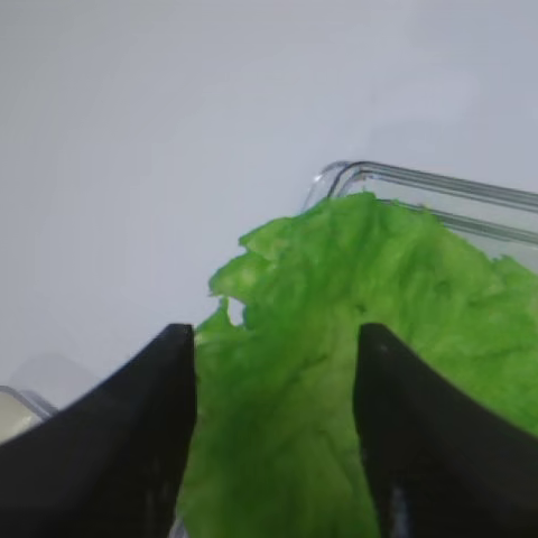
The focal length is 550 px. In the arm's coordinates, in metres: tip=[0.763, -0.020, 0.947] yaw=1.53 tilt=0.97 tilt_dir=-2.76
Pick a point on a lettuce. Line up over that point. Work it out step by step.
Lettuce: pixel (275, 470)
Spot straight below the gripper: (351, 401)
Gap right in the image: about -0.017 m
Gap up in the image: about -0.019 m
Image right, in the arm's axes = (cos(yaw), sin(yaw)) = (cos(1.53), sin(1.53)) = (0.041, 0.999)
Image up, in the arm's axes = (-sin(yaw), cos(yaw)) = (-0.999, 0.041)
Move = gap right * image right + gap up * image up = -0.017 * (0.041, 0.999) + (-0.019) * (-0.999, 0.041) = (0.018, -0.018) m
Target = tip + move = (0.763, -0.020) + (0.018, -0.018) = (0.781, -0.038) m
Length of the move = sqrt(0.018^2 + (-0.018)^2) = 0.025 m
Lined up before the move (within 0.02 m)? 0.025 >= 0.02, so no
